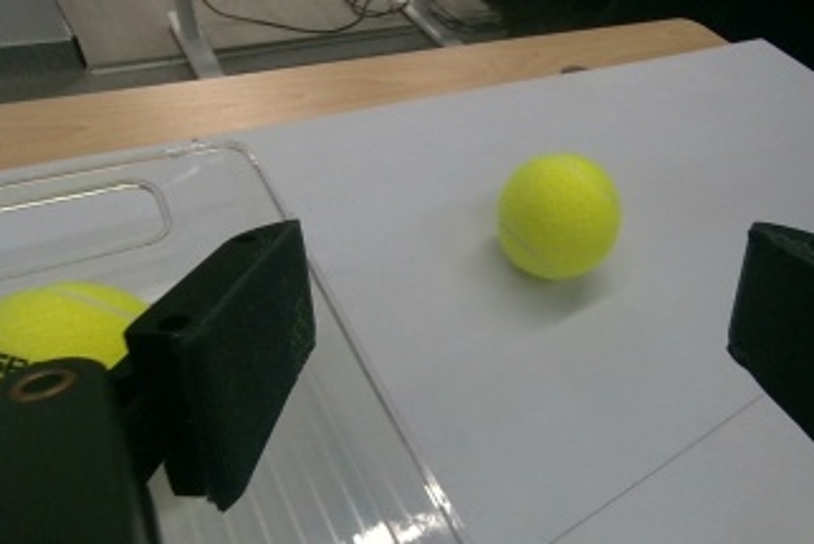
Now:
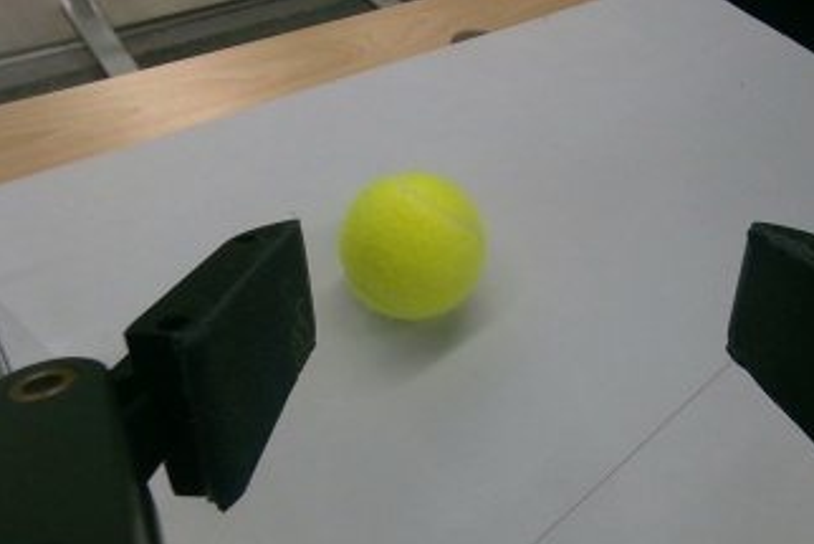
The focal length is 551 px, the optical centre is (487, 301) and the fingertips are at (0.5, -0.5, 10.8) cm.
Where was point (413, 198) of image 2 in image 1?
[573, 170]
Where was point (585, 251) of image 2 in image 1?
[687, 250]
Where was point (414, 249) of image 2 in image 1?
[573, 210]
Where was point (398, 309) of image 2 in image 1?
[545, 265]
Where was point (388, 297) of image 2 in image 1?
[543, 250]
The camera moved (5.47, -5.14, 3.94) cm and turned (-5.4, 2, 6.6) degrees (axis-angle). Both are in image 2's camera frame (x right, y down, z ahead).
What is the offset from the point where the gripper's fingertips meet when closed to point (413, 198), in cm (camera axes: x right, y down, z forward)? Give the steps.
In image 1: (573, 170)
Lens distortion: small
With the camera's turn undone = (573, 170) rotated by (5.4, -2, -6.6) degrees = (537, 106)
Disparity in x = 537 − 413 = 124 px
Pixels from centre = 537 − 487 = 50 px
Depth = (focal length × move right − pixels from centre × move ahead) ÷ disparity = (551 × 5.47 − 50 × 3.94) ÷ 124 = (3013.97 − 197) ÷ 124 = 2816.97 ÷ 124 = 22.7 cm
Right of the camera = (x − centre x) × depth ÷ focal length = (413 − 487) × 22.7 ÷ 551 = -3.0 cm
Down from the camera = (y − centre y) × depth ÷ focal length = (198 − 301) × 22.7 ÷ 551 = -4.2 cm
From the fingertips = (right, down, depth) − fingertips = (-3.0, -4.2, 22.7) − (0.5, -0.5, 10.8) = (-3.5, -3.7, 11.9) cm
Between the fingers? no
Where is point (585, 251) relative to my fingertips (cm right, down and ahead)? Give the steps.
In image 1: (687, 250)
Lens distortion: small
With the camera's turn undone = (687, 250) rotated by (5.4, -2, -6.6) degrees = (658, 176)
Disparity in y = 176 − 251 = -75 px
Pixels from centre = 176 − 301 = -125 px
Depth = (focal length × move down − pixels from centre × move ahead) ÷ disparity = (551 × (-5.14) − (-125) × 3.94) ÷ (-75) = (-2832.14 − (-492.5)) ÷ (-75) = -2339.64 ÷ (-75) = 31.2 cm
Right of the camera = (x − centre x) × depth ÷ focal length = (585 − 487) × 31.2 ÷ 551 = 5.5 cm
Down from the camera = (y − centre y) × depth ÷ focal length = (251 − 301) × 31.2 ÷ 551 = -2.8 cm
From the fingertips = (right, down, depth) − fingertips = (5.5, -2.8, 31.2) − (0.5, -0.5, 10.8) = (5.0, -2.3, 20.4) cm
Between the fingers? no
